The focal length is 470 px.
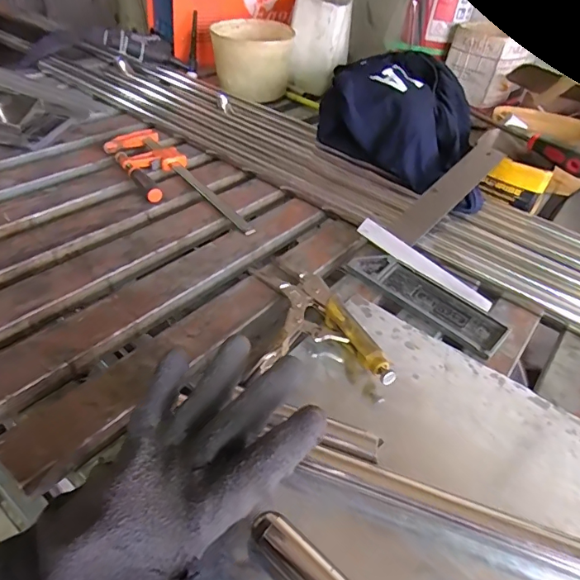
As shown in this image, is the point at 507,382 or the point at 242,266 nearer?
the point at 507,382

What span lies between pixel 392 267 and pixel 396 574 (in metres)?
0.315

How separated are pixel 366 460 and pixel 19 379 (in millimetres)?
286

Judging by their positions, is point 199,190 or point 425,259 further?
point 199,190

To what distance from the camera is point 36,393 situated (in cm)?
38.9

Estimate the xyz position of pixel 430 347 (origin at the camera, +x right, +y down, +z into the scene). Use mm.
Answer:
(142, 58, 471)

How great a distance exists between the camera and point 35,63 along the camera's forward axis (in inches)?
34.94

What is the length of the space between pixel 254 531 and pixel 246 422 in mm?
80

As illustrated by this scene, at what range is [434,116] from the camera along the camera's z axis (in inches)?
26.41

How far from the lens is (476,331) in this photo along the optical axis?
47.7cm

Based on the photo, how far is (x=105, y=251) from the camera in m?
0.516

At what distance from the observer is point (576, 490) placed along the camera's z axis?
0.370m

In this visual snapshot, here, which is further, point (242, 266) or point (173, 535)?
point (242, 266)

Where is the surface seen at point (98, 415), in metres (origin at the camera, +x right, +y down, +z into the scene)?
(-0.151, 0.099, 0.368)

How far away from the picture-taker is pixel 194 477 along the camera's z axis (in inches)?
10.14

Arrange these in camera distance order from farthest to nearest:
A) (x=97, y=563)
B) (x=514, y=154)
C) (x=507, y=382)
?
(x=514, y=154), (x=507, y=382), (x=97, y=563)

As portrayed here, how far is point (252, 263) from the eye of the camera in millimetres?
564

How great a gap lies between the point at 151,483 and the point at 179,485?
1.6 cm

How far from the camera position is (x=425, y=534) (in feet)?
1.041

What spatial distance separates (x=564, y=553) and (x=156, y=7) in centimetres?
113.6

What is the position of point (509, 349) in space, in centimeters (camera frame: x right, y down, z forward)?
(22.6, 6.2, 47.9)

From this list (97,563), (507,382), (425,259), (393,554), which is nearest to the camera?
(97,563)

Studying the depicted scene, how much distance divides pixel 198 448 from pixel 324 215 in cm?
44.5
